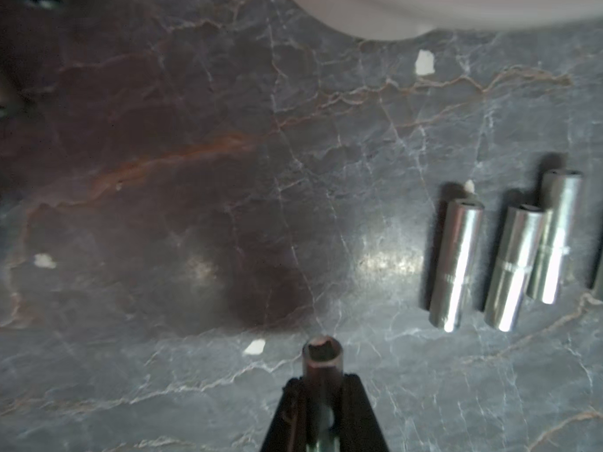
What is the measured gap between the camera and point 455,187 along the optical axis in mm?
105

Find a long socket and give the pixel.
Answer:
(323,359)

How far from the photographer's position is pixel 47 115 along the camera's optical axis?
0.096 meters

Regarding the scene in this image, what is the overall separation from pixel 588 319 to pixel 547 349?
0.022m

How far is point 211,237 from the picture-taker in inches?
4.29

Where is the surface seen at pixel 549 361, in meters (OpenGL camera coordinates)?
(0.116, -0.059, -0.131)

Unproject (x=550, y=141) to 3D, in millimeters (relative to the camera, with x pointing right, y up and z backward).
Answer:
(90, 29, -100)

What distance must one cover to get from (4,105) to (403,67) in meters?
0.116

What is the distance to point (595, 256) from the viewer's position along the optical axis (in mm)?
115

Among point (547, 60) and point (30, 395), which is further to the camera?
point (30, 395)

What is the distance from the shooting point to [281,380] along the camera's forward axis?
12.9cm

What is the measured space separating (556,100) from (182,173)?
0.428 ft

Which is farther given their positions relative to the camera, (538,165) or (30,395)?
(30,395)

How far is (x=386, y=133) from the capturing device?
9.9 cm

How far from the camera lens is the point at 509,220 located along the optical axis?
0.104 meters

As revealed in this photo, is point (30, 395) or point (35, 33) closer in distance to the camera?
point (35, 33)

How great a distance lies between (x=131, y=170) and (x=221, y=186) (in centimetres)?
2.9

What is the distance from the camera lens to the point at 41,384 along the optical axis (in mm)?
126
